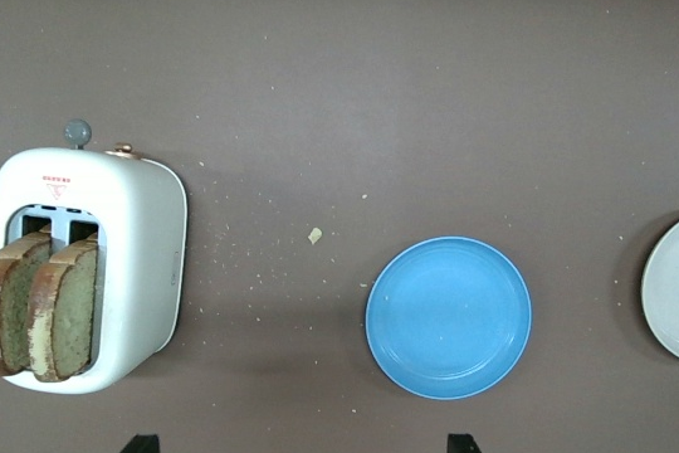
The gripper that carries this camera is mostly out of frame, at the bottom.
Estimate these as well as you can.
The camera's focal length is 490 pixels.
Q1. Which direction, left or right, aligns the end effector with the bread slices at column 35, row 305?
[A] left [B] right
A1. [A] left

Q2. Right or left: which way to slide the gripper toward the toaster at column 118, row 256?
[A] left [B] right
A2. [A] left

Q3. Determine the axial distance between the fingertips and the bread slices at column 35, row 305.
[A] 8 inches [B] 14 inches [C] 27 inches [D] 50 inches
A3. [A] 8 inches

